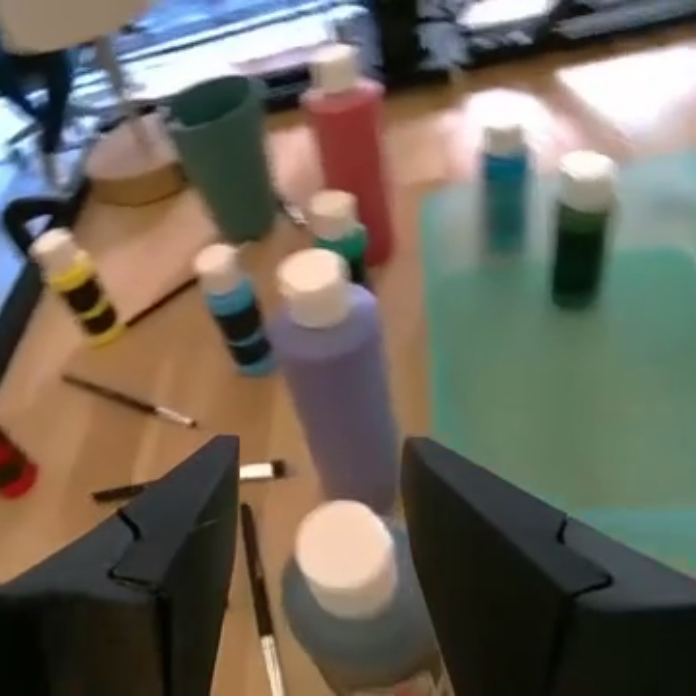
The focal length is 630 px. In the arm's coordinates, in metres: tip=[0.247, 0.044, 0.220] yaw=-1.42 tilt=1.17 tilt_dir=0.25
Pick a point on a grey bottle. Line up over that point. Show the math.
Grey bottle: at (350, 579)
Spot straight below the gripper: (379, 665)
Error right in the picture ≈ -0.003 m
Error up in the picture ≈ 0.014 m
Picture right, in the arm's axes = (cos(yaw), sin(yaw)) = (cos(-1.42), sin(-1.42)) = (0.150, -0.989)
Picture up, in the arm's axes = (-sin(yaw), cos(yaw)) = (0.989, 0.150)
Move = error right · picture right + error up · picture up = -0.003 · (0.150, -0.989) + 0.014 · (0.989, 0.150) = (0.013, 0.005) m
Target = tip + move = (0.247, 0.044) + (0.013, 0.005) = (0.260, 0.049) m
Length of the move = √(0.013² + 0.005²) = 0.014 m
Already lined up (within 0.02 m)? 0.014 < 0.02, so yes
